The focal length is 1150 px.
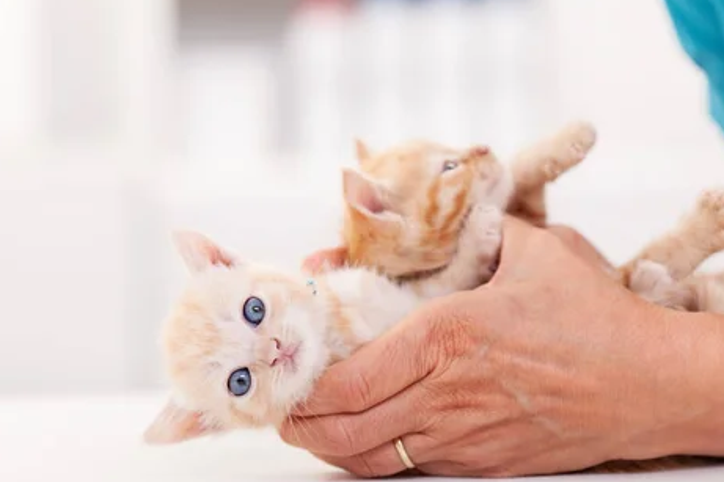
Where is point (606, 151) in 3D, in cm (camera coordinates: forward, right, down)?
(210, 45, -16)

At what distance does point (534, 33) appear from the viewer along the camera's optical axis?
85.5 inches

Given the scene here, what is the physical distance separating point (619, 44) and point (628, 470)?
1.38 m

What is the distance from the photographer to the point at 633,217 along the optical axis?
199cm

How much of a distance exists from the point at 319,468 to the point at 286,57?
62.2 inches

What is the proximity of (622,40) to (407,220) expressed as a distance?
4.36ft

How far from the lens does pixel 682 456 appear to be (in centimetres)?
87

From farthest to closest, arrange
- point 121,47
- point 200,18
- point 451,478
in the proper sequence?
point 200,18 → point 121,47 → point 451,478

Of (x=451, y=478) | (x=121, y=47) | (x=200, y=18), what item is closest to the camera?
(x=451, y=478)

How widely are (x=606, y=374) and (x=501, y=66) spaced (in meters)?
1.43

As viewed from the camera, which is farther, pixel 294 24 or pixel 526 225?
pixel 294 24

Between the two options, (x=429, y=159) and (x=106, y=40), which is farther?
(x=106, y=40)

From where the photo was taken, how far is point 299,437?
82 centimetres

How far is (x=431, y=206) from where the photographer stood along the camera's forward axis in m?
0.91

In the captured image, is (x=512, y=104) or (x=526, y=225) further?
(x=512, y=104)

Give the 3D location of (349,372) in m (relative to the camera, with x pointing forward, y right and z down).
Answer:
(0.80, -0.01, 0.09)

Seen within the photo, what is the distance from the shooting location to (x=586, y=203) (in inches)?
78.2

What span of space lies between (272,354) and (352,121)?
1.42m

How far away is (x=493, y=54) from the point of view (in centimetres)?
217

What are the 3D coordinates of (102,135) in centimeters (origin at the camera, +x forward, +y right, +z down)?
(210, -47, -19)

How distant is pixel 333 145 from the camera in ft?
7.24

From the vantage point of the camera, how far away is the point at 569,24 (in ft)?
6.88

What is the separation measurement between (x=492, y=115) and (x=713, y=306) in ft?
4.07
